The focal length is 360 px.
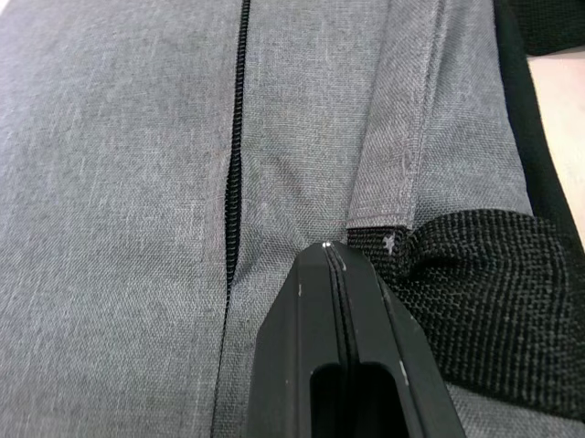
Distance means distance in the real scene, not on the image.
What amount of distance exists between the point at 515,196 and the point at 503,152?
0.01 meters

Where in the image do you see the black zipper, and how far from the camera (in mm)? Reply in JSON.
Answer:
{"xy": [237, 182], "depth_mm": 107}

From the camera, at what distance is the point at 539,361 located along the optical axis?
0.07 meters

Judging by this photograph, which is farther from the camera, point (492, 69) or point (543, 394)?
point (492, 69)

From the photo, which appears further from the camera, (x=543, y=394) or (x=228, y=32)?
(x=228, y=32)

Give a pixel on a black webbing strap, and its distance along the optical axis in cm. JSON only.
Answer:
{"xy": [474, 291], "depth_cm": 7.8}

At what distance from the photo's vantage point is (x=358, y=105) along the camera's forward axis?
0.11m

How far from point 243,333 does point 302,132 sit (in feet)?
0.20

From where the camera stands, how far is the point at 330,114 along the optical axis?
0.367ft

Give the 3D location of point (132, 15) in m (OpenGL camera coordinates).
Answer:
(-0.064, 0.082, -0.141)

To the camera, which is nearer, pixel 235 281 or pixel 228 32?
pixel 235 281

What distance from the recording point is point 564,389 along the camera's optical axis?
0.07 meters

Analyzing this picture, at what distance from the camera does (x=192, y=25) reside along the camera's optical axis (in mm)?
133

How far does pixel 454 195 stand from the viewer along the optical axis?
0.311 ft

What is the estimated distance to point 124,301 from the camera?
96 millimetres

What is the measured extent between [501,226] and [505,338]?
0.083 feet

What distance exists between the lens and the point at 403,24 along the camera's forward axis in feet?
0.36

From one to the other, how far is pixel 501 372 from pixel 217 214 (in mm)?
78

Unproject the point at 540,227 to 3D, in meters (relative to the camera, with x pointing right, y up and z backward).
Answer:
(0.057, -0.002, -0.082)
